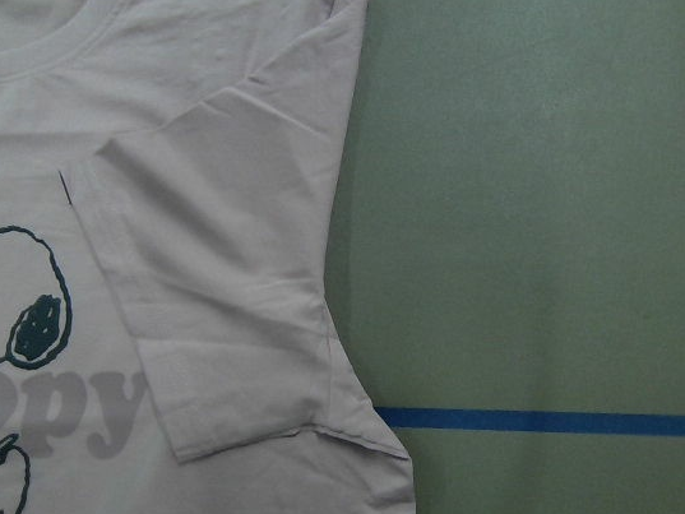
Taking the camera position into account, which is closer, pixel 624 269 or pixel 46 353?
pixel 624 269

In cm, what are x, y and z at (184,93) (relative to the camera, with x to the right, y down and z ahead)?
(-8.8, -9.1, 33.4)

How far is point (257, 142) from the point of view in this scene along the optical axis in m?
0.324

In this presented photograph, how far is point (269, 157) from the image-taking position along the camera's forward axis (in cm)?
32.1

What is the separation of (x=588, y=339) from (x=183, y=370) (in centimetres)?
20.6

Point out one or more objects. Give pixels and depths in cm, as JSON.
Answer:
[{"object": "folded sleeve", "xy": [208, 260], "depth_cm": 31.6}]

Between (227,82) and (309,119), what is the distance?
5.1cm

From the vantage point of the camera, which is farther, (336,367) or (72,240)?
(72,240)

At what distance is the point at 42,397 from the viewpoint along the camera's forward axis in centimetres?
31.6

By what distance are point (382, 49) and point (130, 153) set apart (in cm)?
15.0

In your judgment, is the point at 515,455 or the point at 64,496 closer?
the point at 515,455

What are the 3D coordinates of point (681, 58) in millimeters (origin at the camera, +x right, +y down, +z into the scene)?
(176, -103, 301)

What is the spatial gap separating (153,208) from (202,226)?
0.030 meters

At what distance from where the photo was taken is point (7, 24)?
0.354m

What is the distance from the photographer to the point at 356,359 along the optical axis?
0.987ft

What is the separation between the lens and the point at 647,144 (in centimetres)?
29.7

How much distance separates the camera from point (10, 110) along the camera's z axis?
1.135 feet

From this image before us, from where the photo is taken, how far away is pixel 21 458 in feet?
1.026
